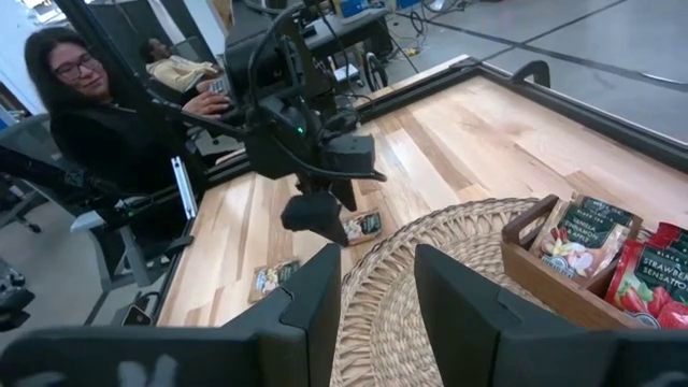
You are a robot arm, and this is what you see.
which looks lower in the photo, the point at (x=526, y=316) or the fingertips The point at (x=526, y=316) is lower in the photo.
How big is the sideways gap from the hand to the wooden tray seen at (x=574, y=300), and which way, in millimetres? Measured sideways from the fingers, the position of the wooden tray seen at (x=574, y=300) is 181 millimetres to the right.
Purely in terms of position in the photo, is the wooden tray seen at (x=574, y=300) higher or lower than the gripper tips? In the photo, the wooden tray seen at (x=574, y=300) appears lower than the gripper tips.
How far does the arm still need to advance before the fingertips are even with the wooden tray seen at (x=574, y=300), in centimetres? Along the tool axis, the wooden tray seen at (x=574, y=300) sits beyond the tool tip by 14.3 centimetres.
